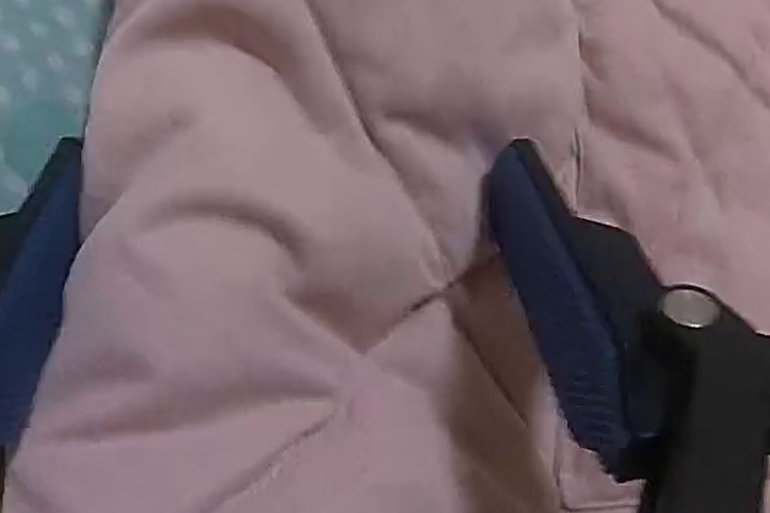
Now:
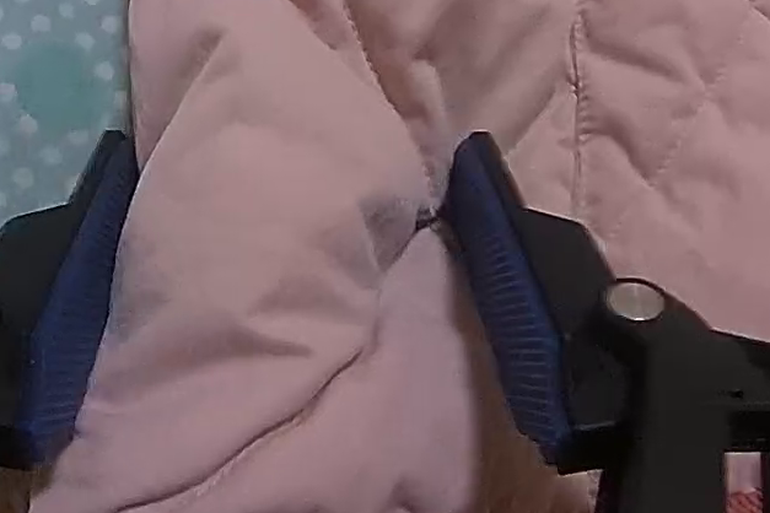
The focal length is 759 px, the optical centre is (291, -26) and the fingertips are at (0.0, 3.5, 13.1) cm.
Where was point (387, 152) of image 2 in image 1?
[386, 228]
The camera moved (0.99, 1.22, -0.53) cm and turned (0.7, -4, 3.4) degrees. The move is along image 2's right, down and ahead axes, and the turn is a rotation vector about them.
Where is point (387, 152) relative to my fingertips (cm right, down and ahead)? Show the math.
Same point in image 1: (386, 228)
Lens distortion: too large to triangulate
Depth ≈ 10.4 cm
Right of the camera = (x - centre x) × depth / focal length = (387 - 291) × 10.4 / 759 = 1.3 cm
Down from the camera = (y - centre y) × depth / focal length = (152 - (-26)) × 10.4 / 759 = 2.4 cm
From the fingertips = (right, down, depth) - fingertips = (1.3, 2.4, 10.4) - (0.0, 3.5, 13.1) = (1.3, -1.1, -2.7) cm
Between the fingers? maybe
